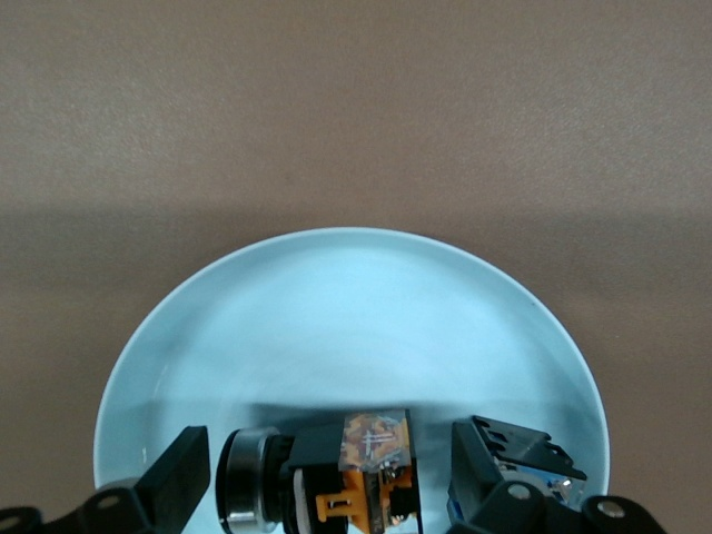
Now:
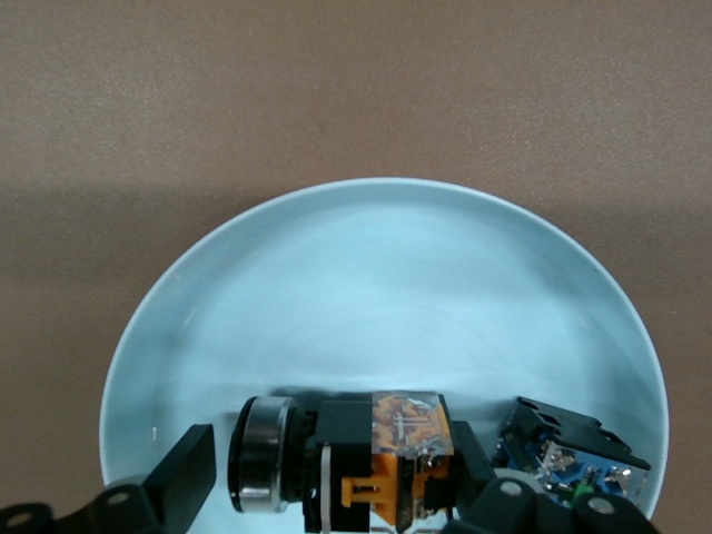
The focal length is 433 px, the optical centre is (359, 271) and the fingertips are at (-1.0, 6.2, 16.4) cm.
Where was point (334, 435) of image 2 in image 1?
[307, 457]
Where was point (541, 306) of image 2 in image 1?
[492, 334]
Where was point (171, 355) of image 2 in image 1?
[167, 373]
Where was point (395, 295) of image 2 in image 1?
[362, 326]
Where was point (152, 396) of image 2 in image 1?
[148, 409]
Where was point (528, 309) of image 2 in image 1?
[481, 337]
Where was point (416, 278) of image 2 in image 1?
[380, 311]
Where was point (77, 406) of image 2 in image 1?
[77, 415]
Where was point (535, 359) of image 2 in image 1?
[489, 381]
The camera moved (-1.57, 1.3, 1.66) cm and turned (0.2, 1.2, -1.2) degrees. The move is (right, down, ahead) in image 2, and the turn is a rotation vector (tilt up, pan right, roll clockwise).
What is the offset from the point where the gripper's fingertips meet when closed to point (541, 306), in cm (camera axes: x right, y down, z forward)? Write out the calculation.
Same point in image 1: (492, 334)
Lens distortion: small
Corrected for the turn = (492, 334) rotated by (-0.2, -1.2, 1.2) degrees = (481, 338)
Parallax in x = 481 − 541 = -60 px
Pixels from centre = 481 − 359 = 122 px
Depth = (focal length × move right − pixels from centre × move ahead) ÷ parallax = (433 × (-1.57) − 122 × 1.66) ÷ (-60) = (-679.81 − 202.52) ÷ (-60) = -882.33 ÷ (-60) = 14.7 cm
Right of the camera = (x − centre x) × depth ÷ focal length = (541 − 359) × 14.7 ÷ 433 = 6.2 cm
Down from the camera = (y − centre y) × depth ÷ focal length = (306 − 271) × 14.7 ÷ 433 = 1.2 cm
From the fingertips = (right, down, depth) − fingertips = (6.2, 1.2, 14.7) − (-1.0, 6.2, 16.4) = (7.2, -5.0, -1.7) cm
Would the fingertips close on that exact spot? no
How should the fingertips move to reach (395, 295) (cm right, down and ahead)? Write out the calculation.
Same point in image 1: (362, 326)
Lens distortion: small
Corrected for the turn = (362, 326) rotated by (-0.2, -1.2, 1.2) degrees = (352, 327)
Parallax in x = 352 − 395 = -43 px
Pixels from centre = 352 − 359 = -7 px
Depth = (focal length × move right − pixels from centre × move ahead) ÷ parallax = (433 × (-1.57) − (-7) × 1.66) ÷ (-43) = (-679.81 − (-11.62)) ÷ (-43) = -668.19 ÷ (-43) = 15.5 cm
Right of the camera = (x − centre x) × depth ÷ focal length = (395 − 359) × 15.5 ÷ 433 = 1.3 cm
Down from the camera = (y − centre y) × depth ÷ focal length = (295 − 271) × 15.5 ÷ 433 = 0.9 cm
From the fingertips = (right, down, depth) − fingertips = (1.3, 0.9, 15.5) − (-1.0, 6.2, 16.4) = (2.3, -5.3, -0.9) cm
Would the fingertips close on that exact spot? no
